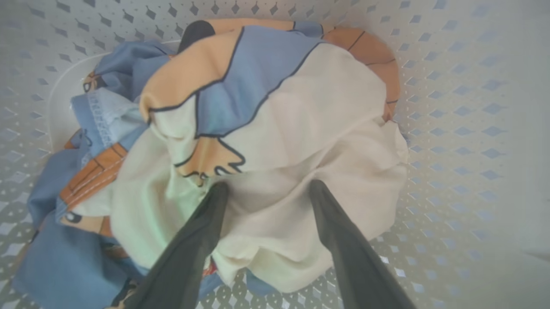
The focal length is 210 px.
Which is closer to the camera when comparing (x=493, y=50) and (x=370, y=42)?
(x=493, y=50)

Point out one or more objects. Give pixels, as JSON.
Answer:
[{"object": "cream garment", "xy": [300, 141]}, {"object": "clothes", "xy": [275, 107]}, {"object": "basket", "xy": [455, 128]}]

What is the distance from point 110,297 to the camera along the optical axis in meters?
0.107

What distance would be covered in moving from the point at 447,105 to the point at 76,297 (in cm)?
21.6

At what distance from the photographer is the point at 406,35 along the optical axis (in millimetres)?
111

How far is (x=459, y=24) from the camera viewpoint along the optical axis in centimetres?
9.1

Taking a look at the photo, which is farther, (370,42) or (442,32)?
(370,42)

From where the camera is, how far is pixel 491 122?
98mm

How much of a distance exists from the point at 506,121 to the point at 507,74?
0.069ft

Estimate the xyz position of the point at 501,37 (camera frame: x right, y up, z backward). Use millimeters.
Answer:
(95, 47, -82)

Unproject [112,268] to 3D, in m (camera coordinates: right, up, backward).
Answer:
(-0.090, -0.066, -0.114)

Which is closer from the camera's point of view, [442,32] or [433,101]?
[442,32]

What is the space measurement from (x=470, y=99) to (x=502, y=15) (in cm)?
3.9

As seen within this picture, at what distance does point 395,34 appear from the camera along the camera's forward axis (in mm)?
114

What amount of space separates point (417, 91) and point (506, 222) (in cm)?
8.4

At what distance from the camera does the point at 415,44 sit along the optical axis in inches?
4.38

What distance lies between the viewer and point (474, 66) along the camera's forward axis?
9.5cm

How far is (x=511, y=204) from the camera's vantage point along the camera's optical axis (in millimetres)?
101
